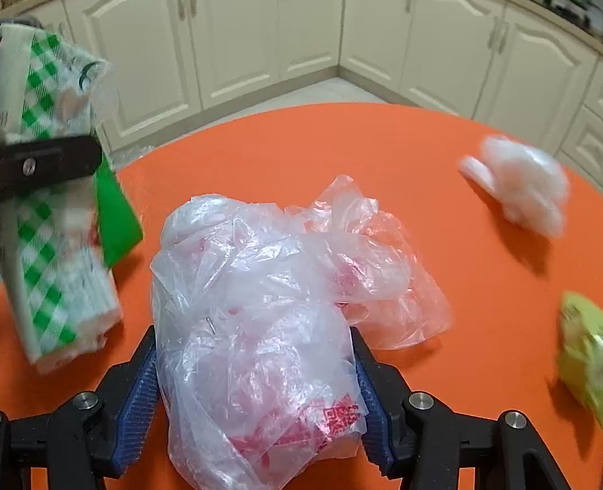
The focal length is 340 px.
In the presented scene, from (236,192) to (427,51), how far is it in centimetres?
141.1

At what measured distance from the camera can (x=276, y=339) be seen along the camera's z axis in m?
0.09

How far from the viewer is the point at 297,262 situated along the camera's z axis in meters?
0.11

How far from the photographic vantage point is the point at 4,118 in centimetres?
8.5

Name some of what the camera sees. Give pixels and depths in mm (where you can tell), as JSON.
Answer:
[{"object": "yellow-green snack wrapper", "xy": [598, 362]}, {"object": "crumpled clear plastic bag", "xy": [254, 335]}, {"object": "round orange table", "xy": [365, 146], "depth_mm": 205}]

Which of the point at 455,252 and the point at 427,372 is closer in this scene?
the point at 427,372

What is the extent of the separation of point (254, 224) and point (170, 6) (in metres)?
1.12

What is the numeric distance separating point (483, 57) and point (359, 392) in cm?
139.3

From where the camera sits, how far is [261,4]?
3.520 ft

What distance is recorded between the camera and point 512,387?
0.12 m

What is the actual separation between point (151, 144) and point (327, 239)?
1.23 meters

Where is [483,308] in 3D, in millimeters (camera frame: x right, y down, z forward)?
(84, 28, 139)

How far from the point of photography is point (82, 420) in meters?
0.06

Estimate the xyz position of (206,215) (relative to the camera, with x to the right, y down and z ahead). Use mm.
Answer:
(-33, -10, 115)

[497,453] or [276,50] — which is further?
[276,50]

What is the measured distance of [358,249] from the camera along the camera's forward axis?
0.410ft

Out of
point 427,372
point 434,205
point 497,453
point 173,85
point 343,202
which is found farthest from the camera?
point 173,85

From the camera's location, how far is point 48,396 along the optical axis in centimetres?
10.1
